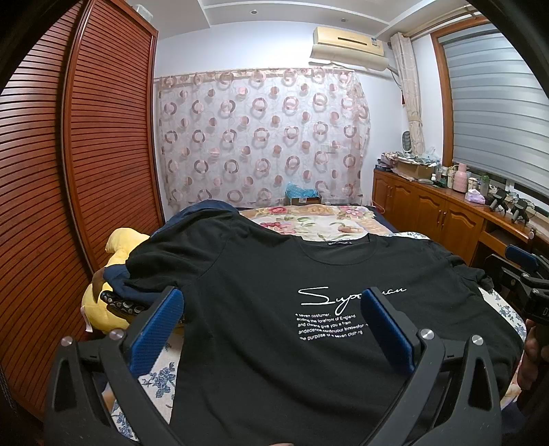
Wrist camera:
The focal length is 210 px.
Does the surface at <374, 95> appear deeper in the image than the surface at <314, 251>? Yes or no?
Yes
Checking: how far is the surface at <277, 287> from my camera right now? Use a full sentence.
The depth of the surface at <277, 287> is 34 cm.
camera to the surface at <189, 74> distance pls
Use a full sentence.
The distance from the camera to the surface at <189, 74> is 165 cm.
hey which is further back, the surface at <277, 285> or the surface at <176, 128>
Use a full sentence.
Between the surface at <277, 285> and the surface at <176, 128>, the one lying at greater depth is the surface at <176, 128>.
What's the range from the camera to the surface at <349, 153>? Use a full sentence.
The camera's distance to the surface at <349, 153> comes out to 206 cm.
